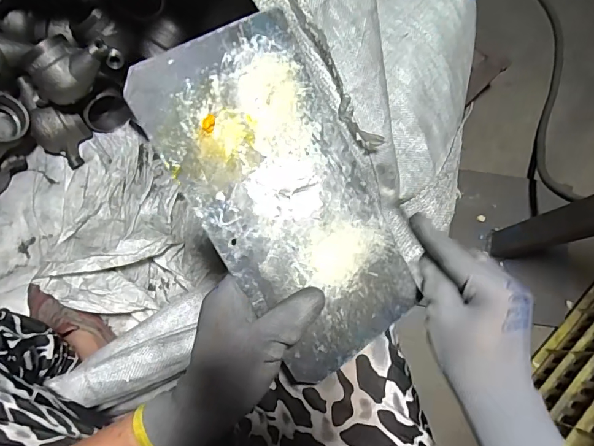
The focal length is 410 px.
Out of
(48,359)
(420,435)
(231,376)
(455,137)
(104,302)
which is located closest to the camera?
(231,376)

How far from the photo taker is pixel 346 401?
305 mm

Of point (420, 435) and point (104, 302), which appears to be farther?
point (104, 302)

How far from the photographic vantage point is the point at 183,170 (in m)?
0.247

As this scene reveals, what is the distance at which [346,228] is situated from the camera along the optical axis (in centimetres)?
29.2

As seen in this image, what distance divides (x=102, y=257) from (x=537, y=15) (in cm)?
105.2

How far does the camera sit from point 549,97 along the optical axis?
91.1 centimetres

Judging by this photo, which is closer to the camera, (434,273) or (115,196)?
(434,273)

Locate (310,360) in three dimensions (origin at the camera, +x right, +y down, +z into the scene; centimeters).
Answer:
(1.0, 9.7, 28.4)

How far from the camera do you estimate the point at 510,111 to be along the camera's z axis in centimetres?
90.3

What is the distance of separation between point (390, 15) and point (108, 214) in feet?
1.802

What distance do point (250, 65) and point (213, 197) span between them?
8.8cm

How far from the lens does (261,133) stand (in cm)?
26.8

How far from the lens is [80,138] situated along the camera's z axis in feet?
2.461

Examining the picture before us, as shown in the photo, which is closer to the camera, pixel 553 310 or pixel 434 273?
pixel 434 273

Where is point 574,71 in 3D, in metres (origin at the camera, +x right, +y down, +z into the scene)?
(0.614, -0.335, 0.911)

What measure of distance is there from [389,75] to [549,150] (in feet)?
1.874

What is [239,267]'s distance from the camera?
26.2 cm

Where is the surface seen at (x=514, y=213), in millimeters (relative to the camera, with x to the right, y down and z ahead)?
(442, -20, 829)

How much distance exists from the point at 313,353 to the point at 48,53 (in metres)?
0.618

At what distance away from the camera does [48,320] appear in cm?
64.2

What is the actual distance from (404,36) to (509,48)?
0.542 metres

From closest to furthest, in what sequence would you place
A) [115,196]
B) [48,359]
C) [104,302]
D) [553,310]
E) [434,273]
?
1. [434,273]
2. [48,359]
3. [104,302]
4. [115,196]
5. [553,310]
